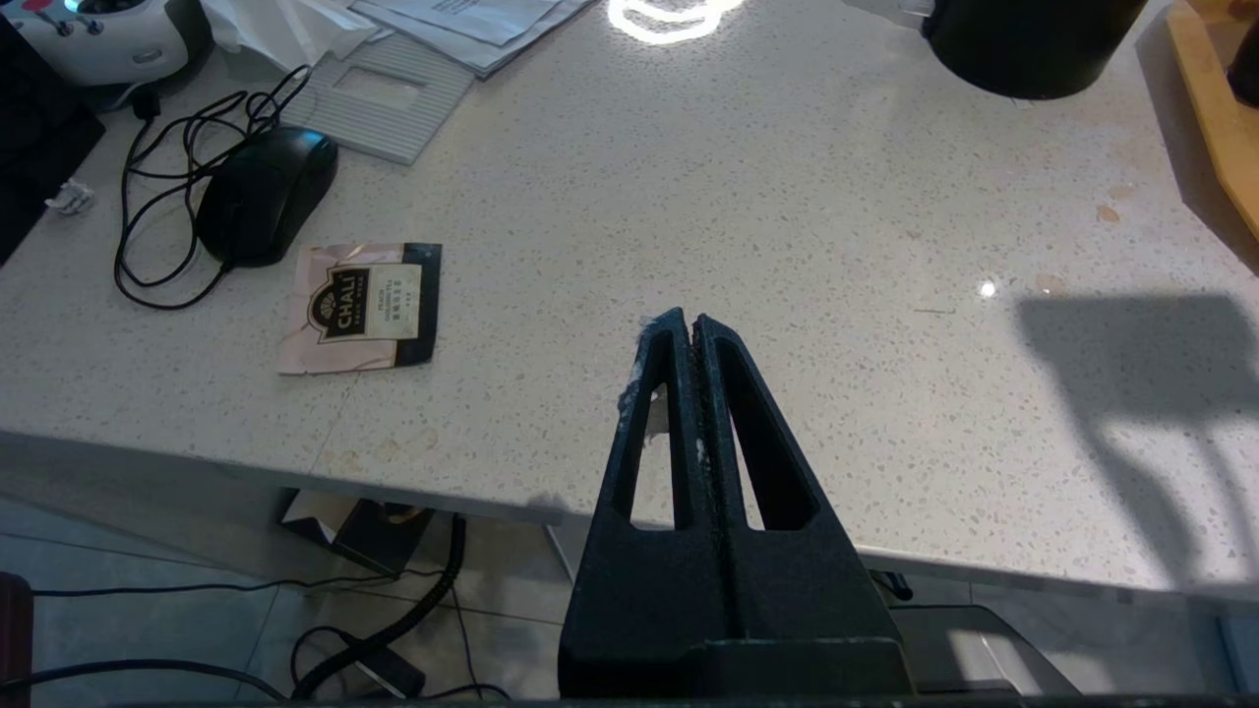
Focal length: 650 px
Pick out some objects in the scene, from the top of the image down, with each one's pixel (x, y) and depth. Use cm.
black cylindrical pot: [1028, 49]; 45.2 cm
white paper sheet: [482, 58]; 48.7 cm
gray plastic plate: [356, 121]; 46.1 cm
black computer mouse: [253, 206]; 40.2 cm
pink tea bag packet: [351, 307]; 38.3 cm
black box: [381, 538]; 98.8 cm
black power adapter: [396, 678]; 104.5 cm

